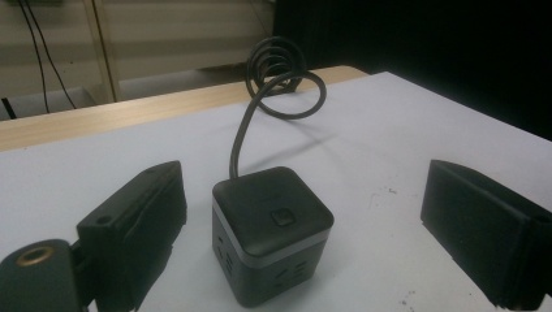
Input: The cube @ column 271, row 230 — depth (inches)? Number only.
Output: 6.0
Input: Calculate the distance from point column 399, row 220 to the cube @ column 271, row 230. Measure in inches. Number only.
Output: 6.0
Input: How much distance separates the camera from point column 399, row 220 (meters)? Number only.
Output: 0.254
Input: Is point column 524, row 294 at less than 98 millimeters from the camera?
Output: Yes
